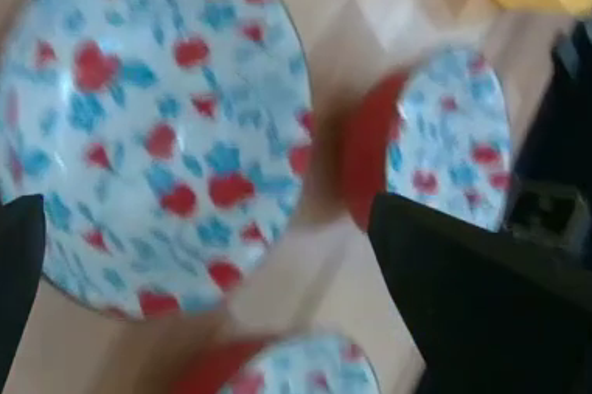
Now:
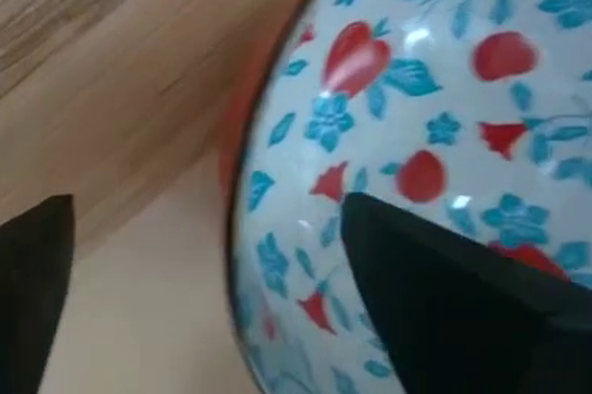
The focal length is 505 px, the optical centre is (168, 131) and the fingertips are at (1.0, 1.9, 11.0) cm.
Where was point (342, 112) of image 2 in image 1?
[93, 103]
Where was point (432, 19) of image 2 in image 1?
[141, 33]
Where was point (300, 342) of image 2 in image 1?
[77, 257]
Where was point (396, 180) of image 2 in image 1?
[145, 146]
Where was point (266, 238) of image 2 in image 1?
[52, 197]
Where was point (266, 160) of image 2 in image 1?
[42, 142]
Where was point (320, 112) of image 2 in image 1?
[77, 106]
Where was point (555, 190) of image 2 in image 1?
[241, 133]
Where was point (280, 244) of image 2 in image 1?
[63, 200]
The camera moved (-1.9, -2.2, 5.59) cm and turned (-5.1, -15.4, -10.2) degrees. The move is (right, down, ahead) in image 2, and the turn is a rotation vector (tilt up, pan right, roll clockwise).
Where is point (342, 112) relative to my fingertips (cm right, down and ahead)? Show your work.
Match in image 1: (93, 103)
Lens distortion: small
With the camera's turn undone = (93, 103) rotated by (5.1, 15.4, 10.2) degrees = (239, 57)
Shift in x = 239 - 342 = -103 px
Pixels from centre = 239 - 168 = 71 px
Depth = (focal length * move right - pixels from centre * move ahead) / shift = (505 * (-1.9) - 71 * 5.59) / (-103) = (-959.5 - 396.89) / (-103) = -1356.39 / (-103) = 13.2 cm
Right of the camera = (x - centre x) * depth / focal length = (342 - 168) * 13.2 / 505 = 4.5 cm
Down from the camera = (y - centre y) * depth / focal length = (112 - 131) * 13.2 / 505 = -0.5 cm
From the fingertips = (right, down, depth) - fingertips = (4.5, -0.5, 13.2) - (1.0, 1.9, 11.0) = (3.5, -2.4, 2.2) cm
Between the fingers? no
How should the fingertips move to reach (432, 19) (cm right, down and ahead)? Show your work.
Match in image 1: (141, 33)
Lens distortion: small
With the camera's turn undone = (141, 33) rotated by (5.1, 15.4, 10.2) degrees = (302, -9)
Shift in x = 302 - 432 = -130 px
Pixels from centre = 302 - 168 = 134 px
Depth = (focal length * move right - pixels from centre * move ahead) / shift = (505 * (-1.9) - 134 * 5.59) / (-130) = (-959.5 - 749.06) / (-130) = -1708.56 / (-130) = 13.1 cm
Right of the camera = (x - centre x) * depth / focal length = (432 - 168) * 13.1 / 505 = 6.8 cm
Down from the camera = (y - centre y) * depth / focal length = (19 - 131) * 13.1 / 505 = -2.9 cm
From the fingertips = (right, down, depth) - fingertips = (6.8, -2.9, 13.1) - (1.0, 1.9, 11.0) = (5.8, -4.8, 2.1) cm
Between the fingers? no
